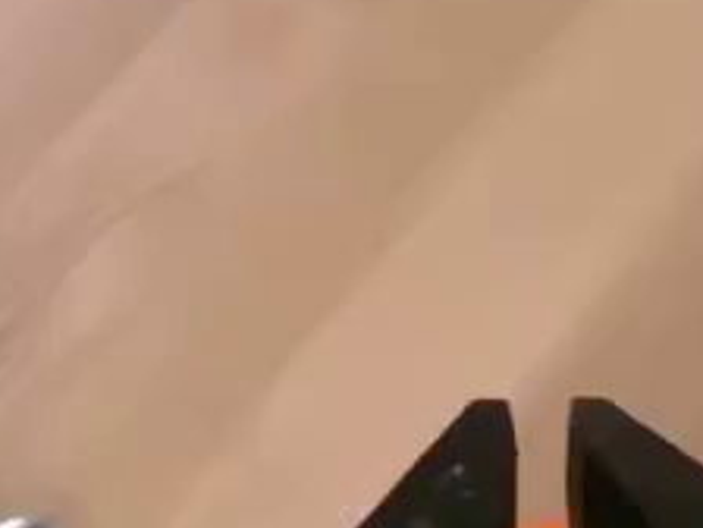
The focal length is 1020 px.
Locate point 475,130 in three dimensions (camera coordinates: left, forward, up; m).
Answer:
(-0.030, 0.243, 0.032)

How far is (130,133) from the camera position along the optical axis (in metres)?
0.274

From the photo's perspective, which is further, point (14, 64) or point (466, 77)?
point (14, 64)

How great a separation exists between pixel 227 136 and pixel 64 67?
5.8cm

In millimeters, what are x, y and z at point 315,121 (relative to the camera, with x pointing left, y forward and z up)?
(8, 258, 36)

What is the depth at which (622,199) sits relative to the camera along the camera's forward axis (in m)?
0.225

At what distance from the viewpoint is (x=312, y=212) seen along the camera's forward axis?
9.78 inches

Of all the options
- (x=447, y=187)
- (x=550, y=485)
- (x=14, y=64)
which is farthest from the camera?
(x=14, y=64)

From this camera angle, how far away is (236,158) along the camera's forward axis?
26.1cm

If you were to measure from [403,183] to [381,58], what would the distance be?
0.119 ft

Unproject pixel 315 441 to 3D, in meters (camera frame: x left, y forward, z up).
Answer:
(0.008, 0.227, -0.039)

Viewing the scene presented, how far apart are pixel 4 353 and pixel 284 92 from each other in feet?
0.313

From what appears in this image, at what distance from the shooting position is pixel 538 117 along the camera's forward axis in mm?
239

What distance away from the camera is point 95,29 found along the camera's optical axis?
290 mm

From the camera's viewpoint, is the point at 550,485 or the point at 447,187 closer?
the point at 550,485

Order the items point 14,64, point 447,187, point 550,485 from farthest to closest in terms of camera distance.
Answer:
point 14,64 → point 447,187 → point 550,485

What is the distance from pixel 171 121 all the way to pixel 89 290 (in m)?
0.049

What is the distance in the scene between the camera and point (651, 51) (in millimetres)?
236

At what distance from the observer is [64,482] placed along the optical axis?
0.243 metres

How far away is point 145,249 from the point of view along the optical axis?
259mm

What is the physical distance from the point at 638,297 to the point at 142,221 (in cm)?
12.5

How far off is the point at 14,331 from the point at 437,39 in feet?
0.423
